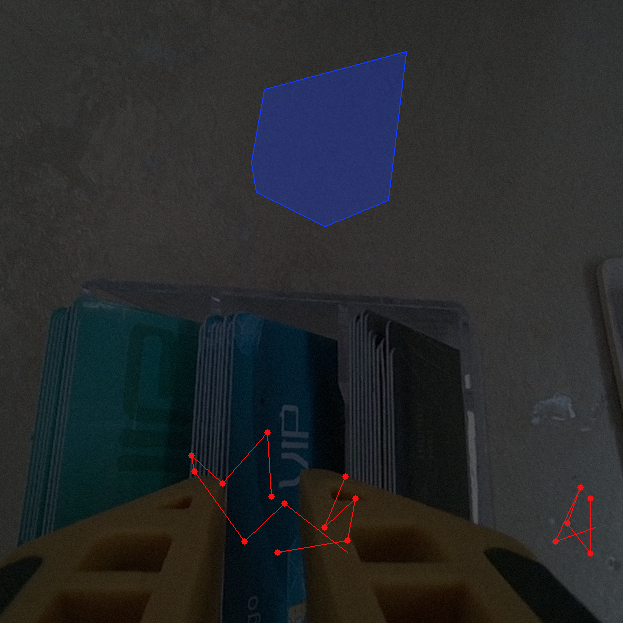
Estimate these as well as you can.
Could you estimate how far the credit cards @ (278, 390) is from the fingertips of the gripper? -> 3.9 centimetres.
